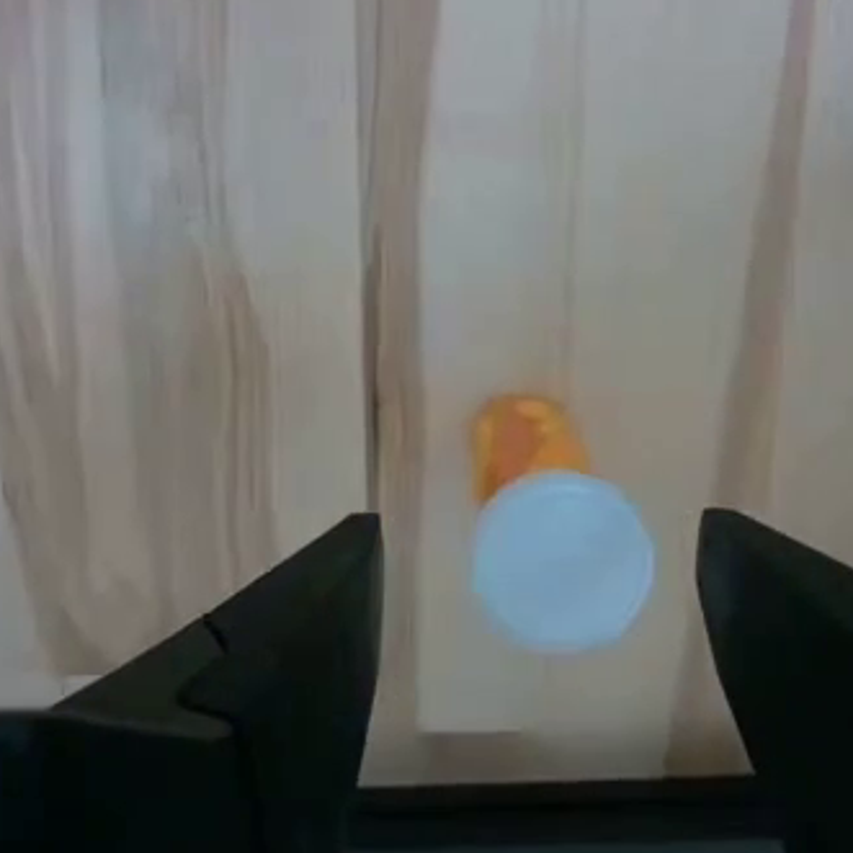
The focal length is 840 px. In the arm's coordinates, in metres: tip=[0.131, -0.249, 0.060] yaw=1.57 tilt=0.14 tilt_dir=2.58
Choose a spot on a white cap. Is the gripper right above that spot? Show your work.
White cap: pixel (563, 539)
Where the gripper would land: (530, 521)
Gap right in the picture ≈ 0.005 m
Gap up in the picture ≈ -0.003 m
Picture right, in the arm's axes = (cos(yaw), sin(yaw)) = (cos(1.57), sin(1.57)) = (0.001, 1.000)
Picture up, in the arm's axes = (-sin(yaw), cos(yaw)) = (-1.000, 0.001)
Move = gap right × picture right + gap up × picture up = 0.005 × (0.001, 1.000) + (-0.003) × (-1.000, 0.001) = (0.003, 0.005) m
Target = tip + move = (0.131, -0.249) + (0.003, 0.005) = (0.134, -0.244) m
Length of the move = √(0.003² + 0.005²) = 0.006 m
Lined up (within 0.02 m)? 0.006 < 0.02, so yes
